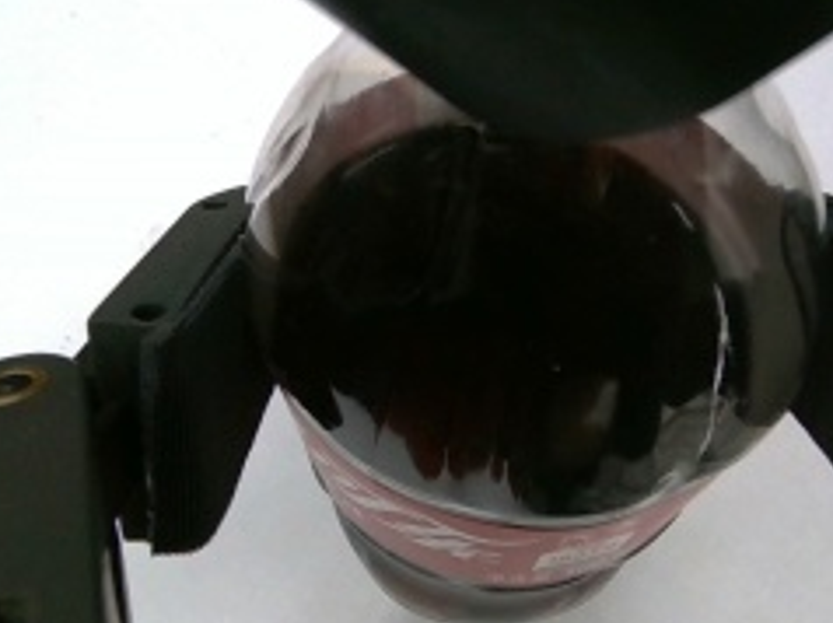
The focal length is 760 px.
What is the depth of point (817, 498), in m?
0.214
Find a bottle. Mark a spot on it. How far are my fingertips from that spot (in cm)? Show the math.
Where the fingertips would meet: at (527, 278), depth ≈ 11.4 cm
Bottle: at (537, 302), depth ≈ 7.1 cm
Ahead = object depth − fingertip depth = 7.1 − 11.4 = -4.3 cm
Right of the fingertips ≈ -0.3 cm
Down from the fingertips ≈ -0.1 cm
Distance = √(ahead² + right² + down²) = √((-4.3)² + (-0.3)² + (-0.1)²) = 4.3 cm
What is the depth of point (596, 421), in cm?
7.1
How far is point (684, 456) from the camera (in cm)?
7.4
